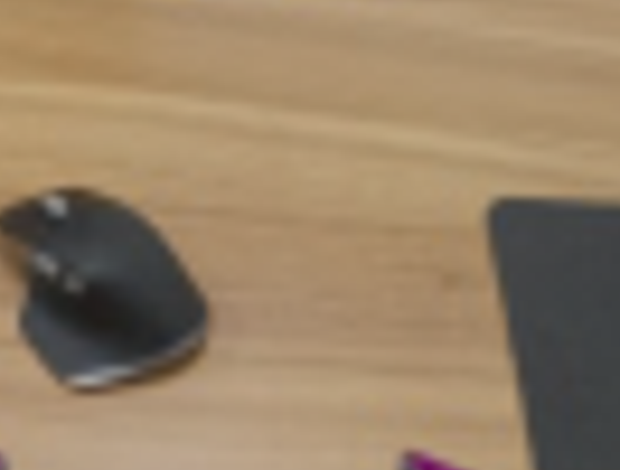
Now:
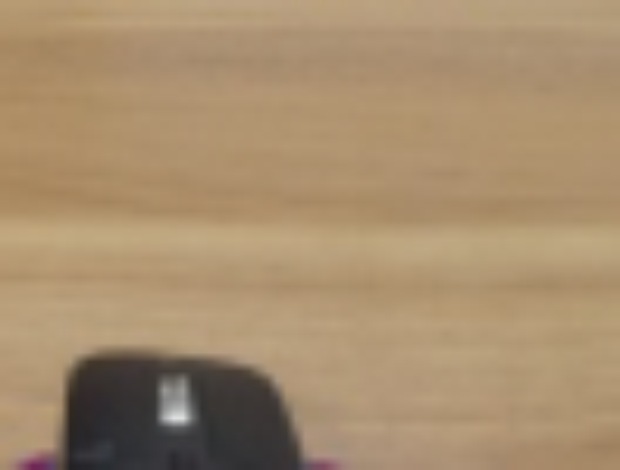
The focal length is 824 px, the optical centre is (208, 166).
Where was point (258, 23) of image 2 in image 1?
[239, 2]
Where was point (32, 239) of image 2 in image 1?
[100, 97]
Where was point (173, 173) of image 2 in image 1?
[181, 74]
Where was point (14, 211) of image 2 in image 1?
[90, 83]
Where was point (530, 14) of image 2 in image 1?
[411, 14]
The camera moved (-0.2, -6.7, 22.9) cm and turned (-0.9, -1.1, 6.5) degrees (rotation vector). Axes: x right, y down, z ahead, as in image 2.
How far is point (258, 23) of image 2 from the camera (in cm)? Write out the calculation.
Same point in image 1: (239, 2)
Lens distortion: small
Without the rotation = (239, 2) rotated by (0.9, 1.1, -6.5) degrees = (235, -15)
Disparity in y = -15 − 23 = -38 px
Pixels from centre = -15 − 166 = -181 px
Depth = (focal length × move down − pixels from centre × move ahead) ÷ disparity = (824 × (-6.7) − (-181) × 22.9) ÷ (-38) = (-5520.8 − (-4144.9)) ÷ (-38) = -1375.9 ÷ (-38) = 36.2 cm
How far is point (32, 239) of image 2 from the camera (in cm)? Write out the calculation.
Same point in image 1: (100, 97)
Lens distortion: small
Without the rotation = (100, 97) rotated by (0.9, 1.1, -6.5) degrees = (108, 96)
Disparity in y = 96 − 239 = -143 px
Pixels from centre = 96 − 166 = -70 px
Depth = (focal length × move down − pixels from centre × move ahead) ÷ disparity = (824 × (-6.7) − (-70) × 22.9) ÷ (-143) = (-5520.8 − (-1603)) ÷ (-143) = -3917.8 ÷ (-143) = 27.4 cm
